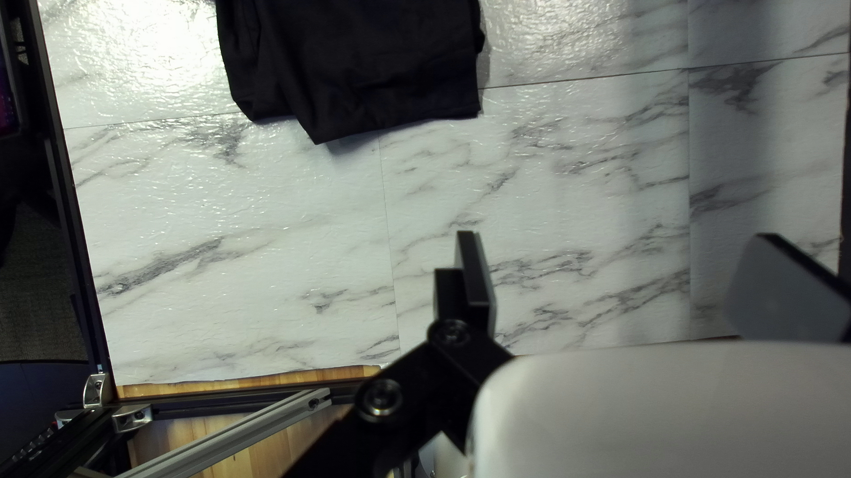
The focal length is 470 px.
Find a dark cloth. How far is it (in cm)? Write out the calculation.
Location: (359, 65)
Endpoints: (226, 72), (475, 72)
Apparent size = 475 - 226 = 249 px
True size ~ 23.7 cm
Distance = focal length * true size / apparent size = 470 * 23.7 / 249 = 44.7 cm
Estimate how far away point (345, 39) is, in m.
0.430
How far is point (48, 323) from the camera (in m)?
1.425
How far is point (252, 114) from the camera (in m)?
0.449
